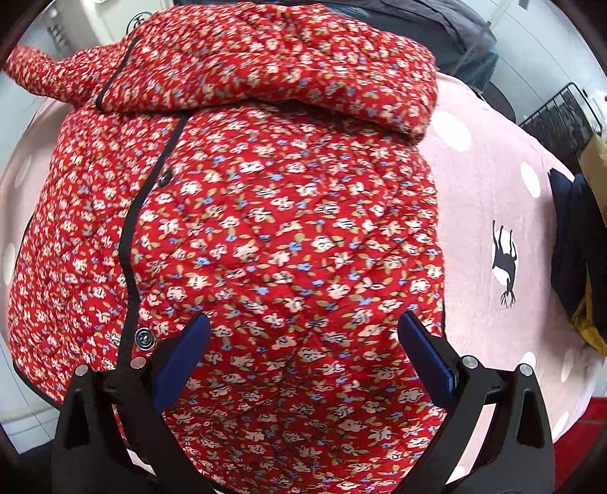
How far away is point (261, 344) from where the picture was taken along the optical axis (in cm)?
16.6

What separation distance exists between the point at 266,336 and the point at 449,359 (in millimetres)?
130

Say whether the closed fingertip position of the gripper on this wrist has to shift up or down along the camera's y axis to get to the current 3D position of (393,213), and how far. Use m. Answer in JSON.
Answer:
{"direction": "up", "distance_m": 0.070}

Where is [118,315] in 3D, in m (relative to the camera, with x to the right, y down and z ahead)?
(-0.197, 0.070, 0.184)

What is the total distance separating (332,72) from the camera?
7.30 inches

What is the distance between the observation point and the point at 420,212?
20.1 centimetres

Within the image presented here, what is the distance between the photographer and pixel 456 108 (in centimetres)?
31.1

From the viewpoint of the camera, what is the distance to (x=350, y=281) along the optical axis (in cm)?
17.9

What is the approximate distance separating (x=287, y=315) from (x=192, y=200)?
0.130m

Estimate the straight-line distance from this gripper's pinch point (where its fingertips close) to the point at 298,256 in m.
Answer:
0.059

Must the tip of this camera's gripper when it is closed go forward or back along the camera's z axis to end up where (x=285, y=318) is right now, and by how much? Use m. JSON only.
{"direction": "forward", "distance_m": 0.041}

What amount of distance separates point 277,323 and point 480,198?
0.327 m

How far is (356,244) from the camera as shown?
0.615 ft

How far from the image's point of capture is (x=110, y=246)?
7.59 inches

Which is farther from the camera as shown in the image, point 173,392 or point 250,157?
point 250,157

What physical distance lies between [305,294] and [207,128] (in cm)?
20.5

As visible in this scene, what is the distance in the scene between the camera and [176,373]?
0.074 metres

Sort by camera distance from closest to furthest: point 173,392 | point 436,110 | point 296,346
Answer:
point 173,392
point 296,346
point 436,110

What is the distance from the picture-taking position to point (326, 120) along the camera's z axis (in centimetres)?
22.9

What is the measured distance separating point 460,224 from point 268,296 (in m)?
0.255

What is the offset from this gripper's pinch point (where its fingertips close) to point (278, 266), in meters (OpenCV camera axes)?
(-0.020, -0.024, 0.047)

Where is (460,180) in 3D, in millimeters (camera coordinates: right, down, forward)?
(228, -100, 270)

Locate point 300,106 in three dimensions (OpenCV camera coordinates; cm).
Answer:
(-0.2, -16.4, 23.1)

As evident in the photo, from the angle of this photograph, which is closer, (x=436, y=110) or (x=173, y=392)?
(x=173, y=392)

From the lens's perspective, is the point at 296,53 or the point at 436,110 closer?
the point at 296,53

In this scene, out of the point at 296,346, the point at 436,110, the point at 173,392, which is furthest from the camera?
the point at 436,110
